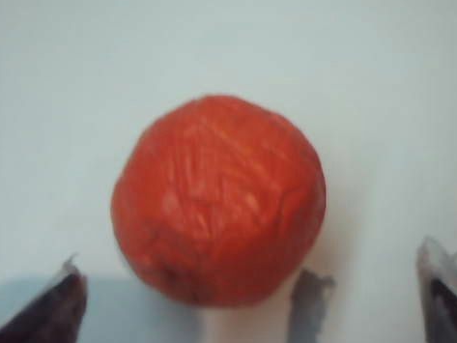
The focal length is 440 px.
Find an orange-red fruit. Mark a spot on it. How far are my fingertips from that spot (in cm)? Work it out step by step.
Where the fingertips would meet: at (249, 291), depth ≈ 9.5 cm
Orange-red fruit: at (218, 197), depth ≈ 12.5 cm
Ahead = object depth - fingertip depth = 12.5 - 9.5 = 3.0 cm
Right of the fingertips ≈ -1.2 cm
Down from the fingertips ≈ -1.5 cm
Straight-line distance = √(ahead² + right² + down²) = √(3.0² + (-1.2)² + (-1.5)²) = 3.6 cm
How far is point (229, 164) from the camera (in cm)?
13.0
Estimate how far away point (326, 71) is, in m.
0.264
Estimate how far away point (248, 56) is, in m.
0.256
